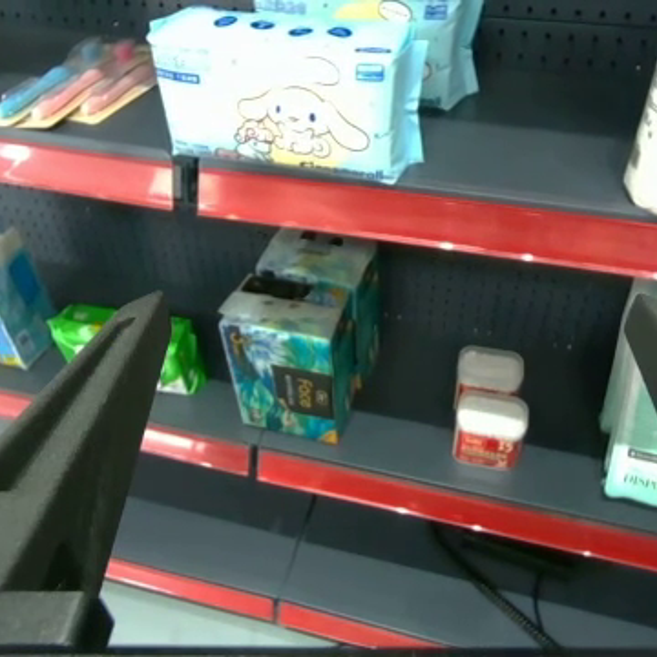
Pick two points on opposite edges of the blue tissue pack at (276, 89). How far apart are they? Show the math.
Physical size ≈ 20.5 cm
Edge pixels: (155, 76), (414, 104)
Size in pixels = sqrt((414 - 155)^2 + (104 - 76)^2) = 261 px
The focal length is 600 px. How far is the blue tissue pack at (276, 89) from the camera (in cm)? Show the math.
Distance from the camera = focal length * physical size / size in pixels = 600 * 20.5 / 261 = 47.1 cm
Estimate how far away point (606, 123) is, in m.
0.559
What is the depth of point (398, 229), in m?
0.480
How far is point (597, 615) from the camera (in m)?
0.963
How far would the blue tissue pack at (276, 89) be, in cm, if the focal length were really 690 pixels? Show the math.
Distance from the camera = focal length * physical size / size in pixels = 690 * 20.5 / 261 = 54.2 cm
